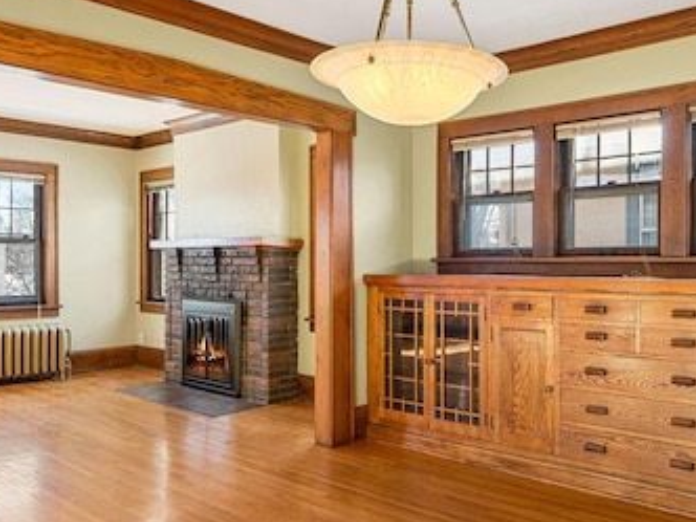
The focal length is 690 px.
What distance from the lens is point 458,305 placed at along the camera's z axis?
14.5 feet

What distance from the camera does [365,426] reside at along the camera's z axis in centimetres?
505

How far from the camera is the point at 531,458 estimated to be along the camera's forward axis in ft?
13.0

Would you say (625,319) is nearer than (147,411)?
Yes

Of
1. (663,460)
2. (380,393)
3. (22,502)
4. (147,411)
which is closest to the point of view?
(663,460)

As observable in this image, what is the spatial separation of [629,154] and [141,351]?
660cm

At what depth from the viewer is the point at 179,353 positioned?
758 centimetres

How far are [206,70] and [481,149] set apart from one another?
6.52 feet

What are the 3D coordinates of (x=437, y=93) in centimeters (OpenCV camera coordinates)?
(31, -57, 234)

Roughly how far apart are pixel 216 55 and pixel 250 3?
0.41 metres

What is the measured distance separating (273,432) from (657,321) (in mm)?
3066

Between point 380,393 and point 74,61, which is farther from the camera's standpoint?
point 380,393

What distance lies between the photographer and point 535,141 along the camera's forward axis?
4.66 metres

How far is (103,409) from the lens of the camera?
6324mm

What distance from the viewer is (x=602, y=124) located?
13.9 ft

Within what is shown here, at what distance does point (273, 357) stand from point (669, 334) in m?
4.02

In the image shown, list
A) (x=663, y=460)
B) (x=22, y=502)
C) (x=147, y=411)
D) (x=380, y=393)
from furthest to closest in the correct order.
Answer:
(x=147, y=411) → (x=380, y=393) → (x=22, y=502) → (x=663, y=460)

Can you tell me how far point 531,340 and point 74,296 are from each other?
617cm

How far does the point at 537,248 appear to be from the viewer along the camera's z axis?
4.60 meters

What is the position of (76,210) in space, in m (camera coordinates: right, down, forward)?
(-3.03, -0.56, 8.59)

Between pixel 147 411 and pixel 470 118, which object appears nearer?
pixel 470 118

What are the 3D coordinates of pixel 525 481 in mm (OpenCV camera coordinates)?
(1049, 1308, 3909)

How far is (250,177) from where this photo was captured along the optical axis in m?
6.95
